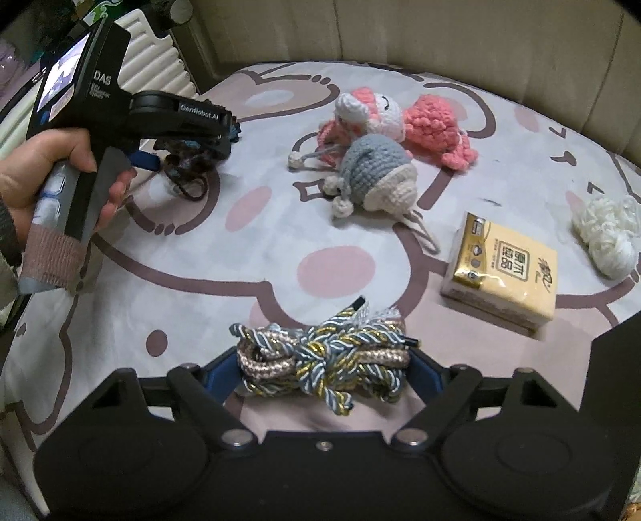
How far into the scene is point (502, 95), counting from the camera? 0.280 metres
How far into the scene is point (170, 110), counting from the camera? 0.161 metres
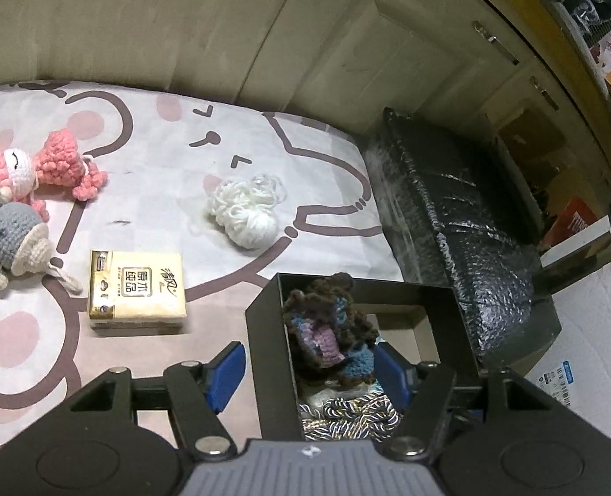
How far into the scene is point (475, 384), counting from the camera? 0.083 metres
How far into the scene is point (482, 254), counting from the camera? 0.352 metres
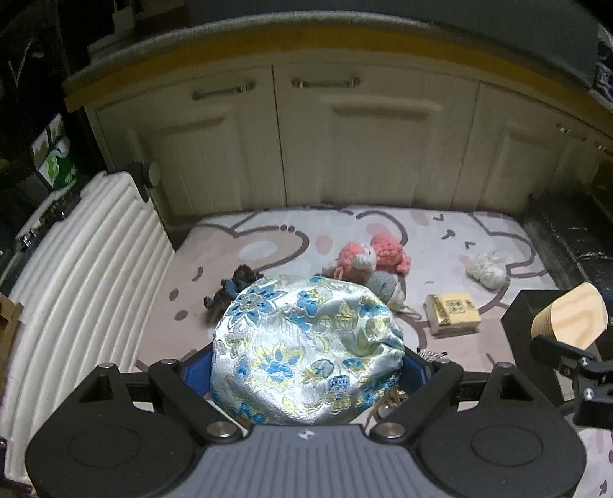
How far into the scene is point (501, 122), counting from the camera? 0.384 metres
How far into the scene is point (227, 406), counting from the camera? 0.109 metres
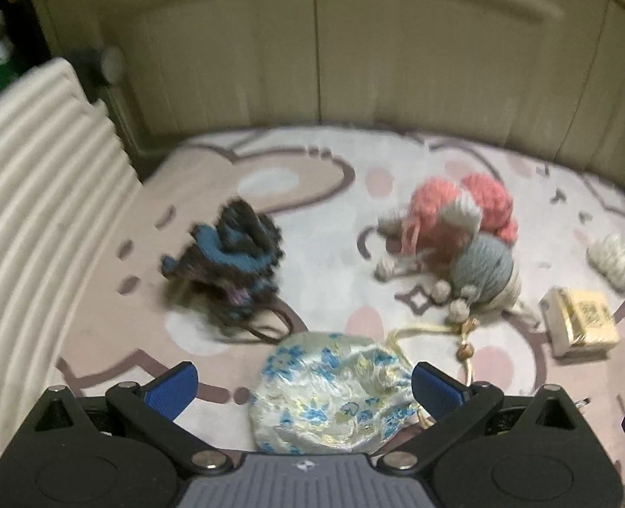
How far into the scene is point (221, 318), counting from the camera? 0.226 metres
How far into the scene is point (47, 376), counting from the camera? 0.209 metres
